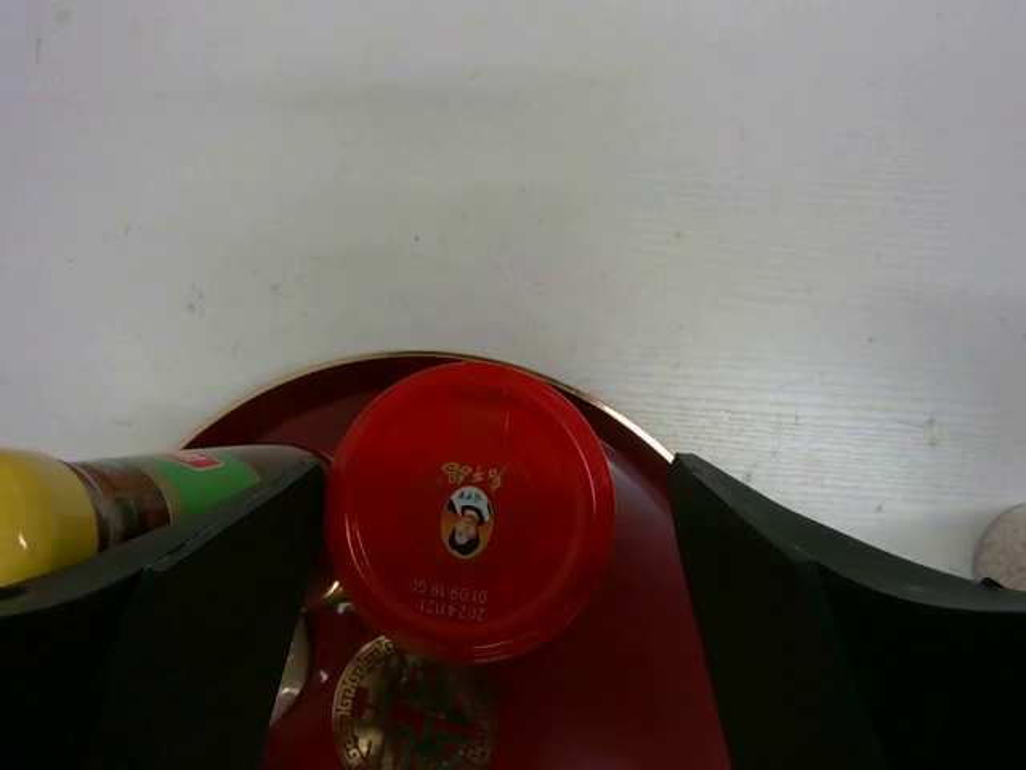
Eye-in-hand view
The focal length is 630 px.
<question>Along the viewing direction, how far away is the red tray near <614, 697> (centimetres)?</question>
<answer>Its depth is about 25.2 cm.</answer>
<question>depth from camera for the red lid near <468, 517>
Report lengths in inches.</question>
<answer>It's roughly 5.4 in from the lens.</answer>
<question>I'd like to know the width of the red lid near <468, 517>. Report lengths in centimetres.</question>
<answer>6.4 cm</answer>
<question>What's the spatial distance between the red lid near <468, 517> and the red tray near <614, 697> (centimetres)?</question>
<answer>Close to 15.7 cm.</answer>
